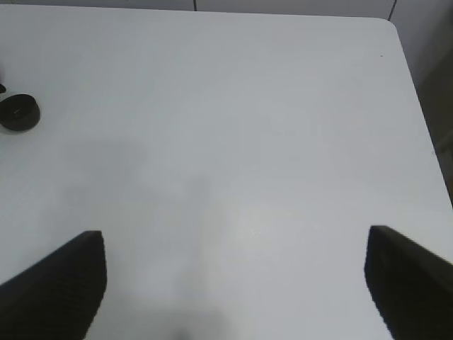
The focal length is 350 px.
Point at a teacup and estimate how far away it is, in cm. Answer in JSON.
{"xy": [19, 114], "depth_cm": 50.2}
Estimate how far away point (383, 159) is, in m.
0.510
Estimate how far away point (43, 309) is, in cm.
8.4
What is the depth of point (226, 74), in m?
0.609
